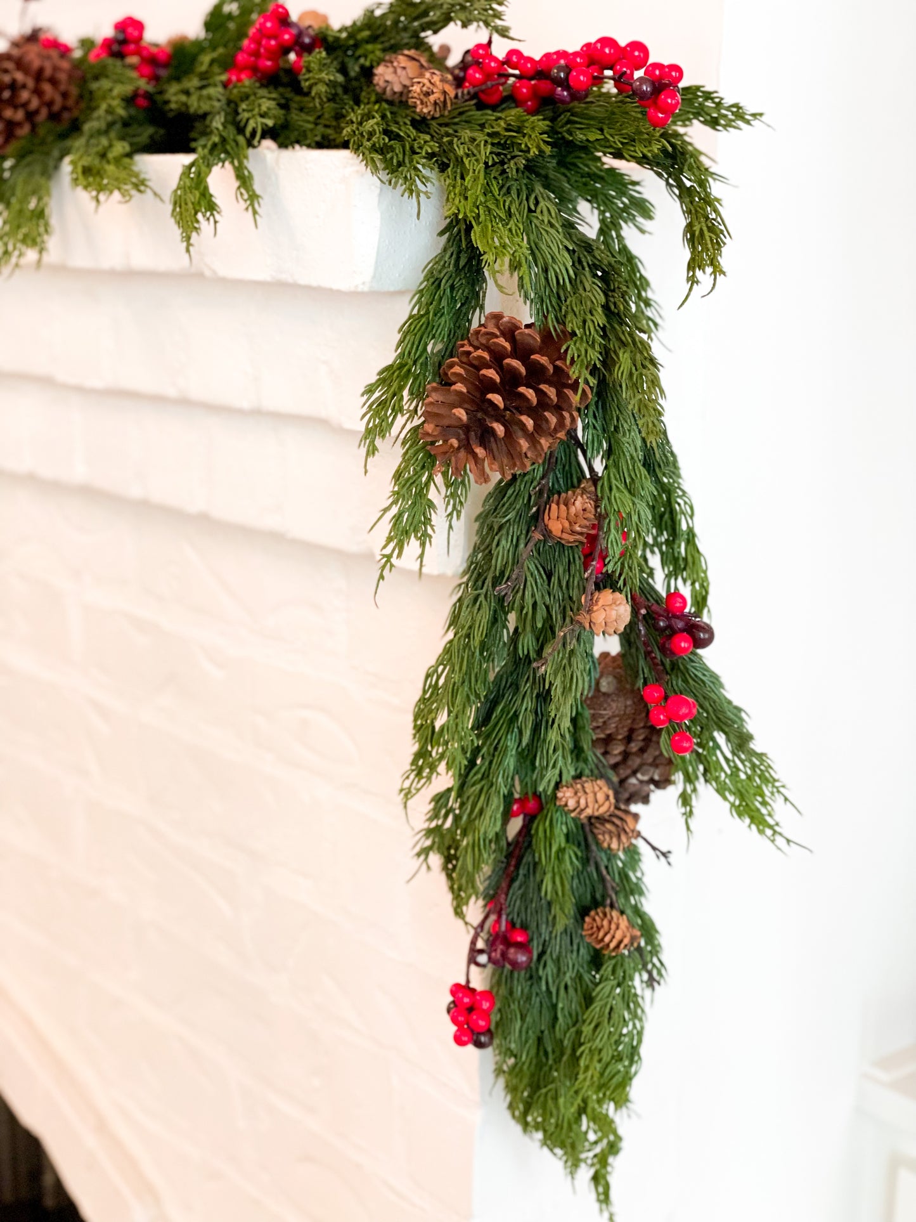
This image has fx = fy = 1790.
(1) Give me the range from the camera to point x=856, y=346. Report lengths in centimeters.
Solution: 88 cm.
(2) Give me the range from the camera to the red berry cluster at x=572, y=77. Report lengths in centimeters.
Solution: 68 cm.
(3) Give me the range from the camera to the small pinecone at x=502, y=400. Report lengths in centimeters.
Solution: 67 cm.
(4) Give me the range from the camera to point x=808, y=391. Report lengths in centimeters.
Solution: 86 cm.
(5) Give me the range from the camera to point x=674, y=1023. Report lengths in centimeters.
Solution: 90 cm.
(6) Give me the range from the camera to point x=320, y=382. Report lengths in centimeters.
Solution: 81 cm.
